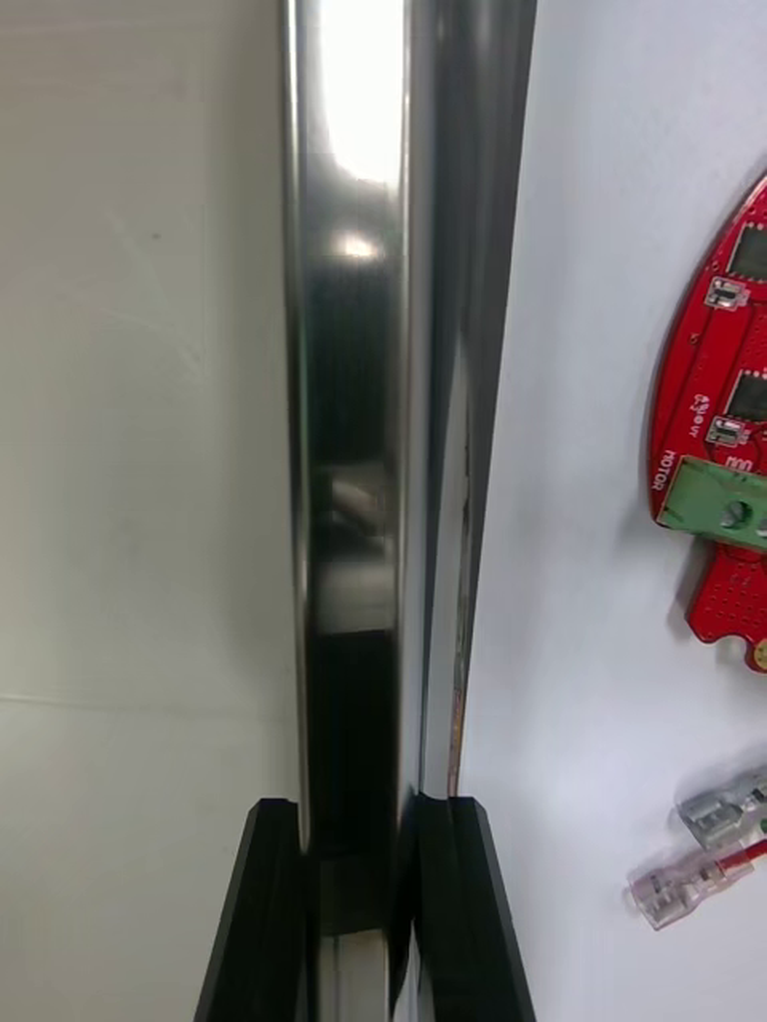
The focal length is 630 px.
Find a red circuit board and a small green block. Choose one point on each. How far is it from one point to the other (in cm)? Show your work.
Red circuit board: pixel (711, 380), depth: about 10.2 cm
Small green block: pixel (699, 499), depth: about 10.7 cm
Gap across the image: about 1.9 cm
Depth gap = 10.7 - 10.2 = 0.5 cm
Distance = sqrt(gap across the image^2 + depth gap^2) = sqrt(1.9^2 + 0.5^2) = 2.0 cm
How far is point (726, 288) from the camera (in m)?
0.10
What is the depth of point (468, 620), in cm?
12.0
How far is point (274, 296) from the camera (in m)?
0.10
